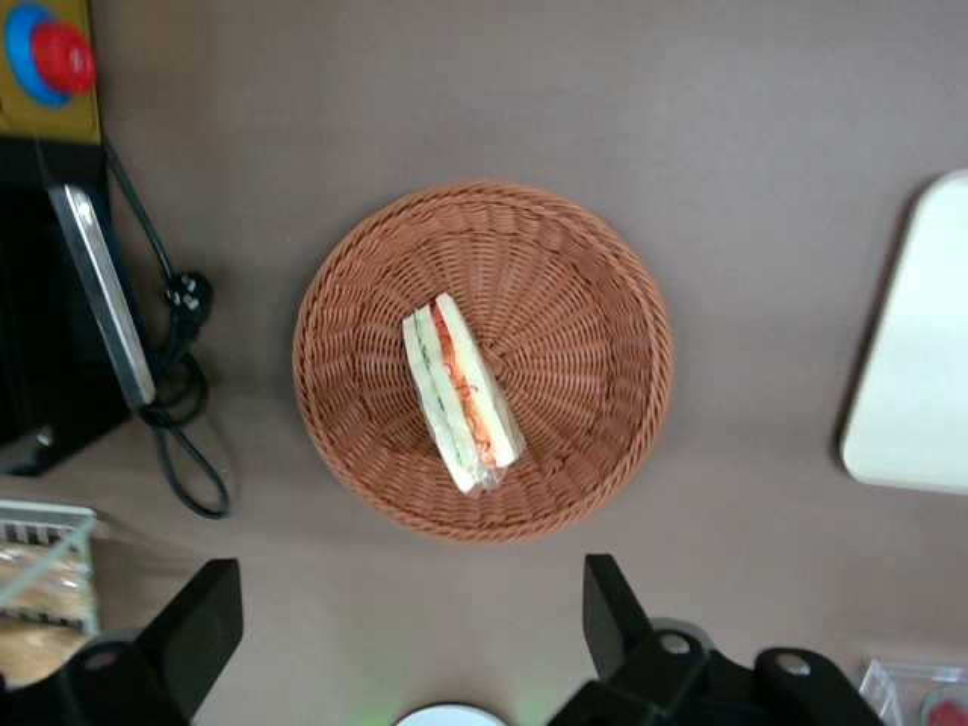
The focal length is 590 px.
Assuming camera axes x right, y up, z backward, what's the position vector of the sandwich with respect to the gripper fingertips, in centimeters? (0.1, 1.5, -24.7)
